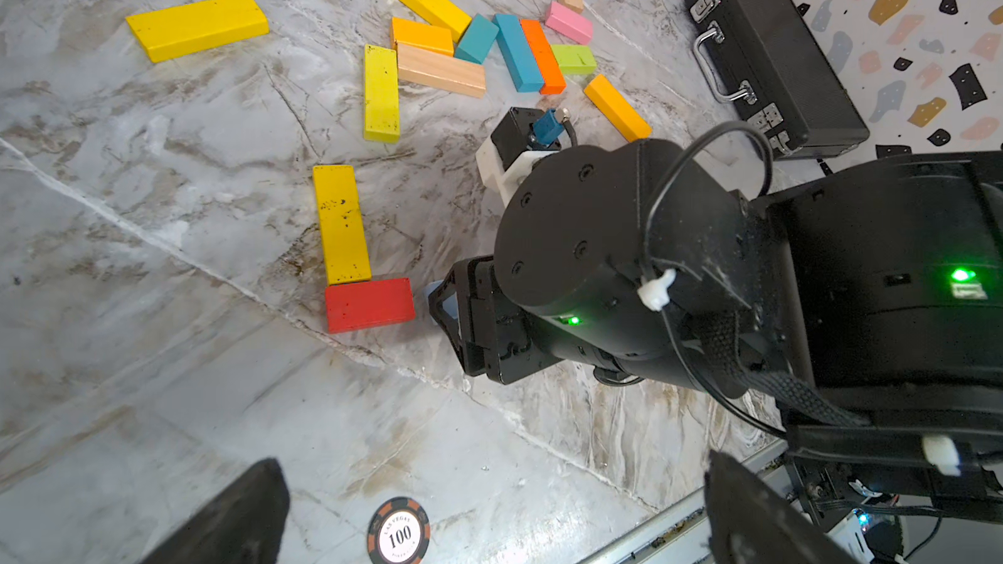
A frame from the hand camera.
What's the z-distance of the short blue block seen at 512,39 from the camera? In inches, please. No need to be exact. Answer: 18 in
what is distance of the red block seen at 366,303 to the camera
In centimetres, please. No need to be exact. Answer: 30 cm
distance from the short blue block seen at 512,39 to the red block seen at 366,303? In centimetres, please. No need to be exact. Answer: 32 cm
